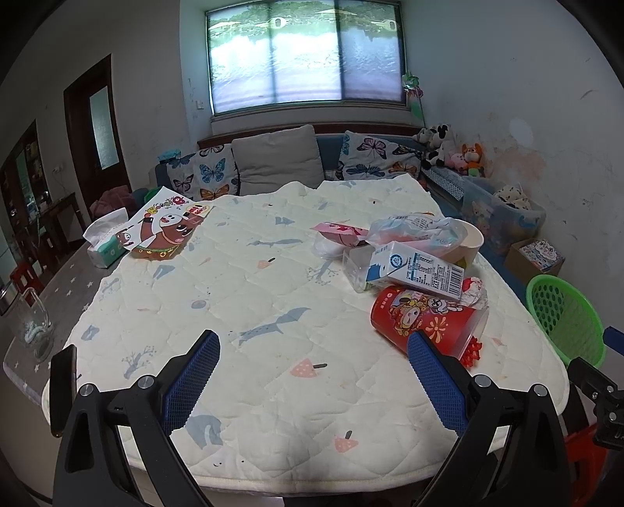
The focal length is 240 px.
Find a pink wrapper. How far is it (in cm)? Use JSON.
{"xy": [339, 230], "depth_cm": 33.2}
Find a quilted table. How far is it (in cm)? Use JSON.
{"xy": [249, 296], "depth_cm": 33.7}
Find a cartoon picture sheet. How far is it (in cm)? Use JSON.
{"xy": [167, 230], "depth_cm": 50.8}
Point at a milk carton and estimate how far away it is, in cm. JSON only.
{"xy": [417, 268], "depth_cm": 24.6}
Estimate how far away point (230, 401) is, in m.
0.209
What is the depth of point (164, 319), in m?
0.304
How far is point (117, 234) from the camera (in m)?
0.418
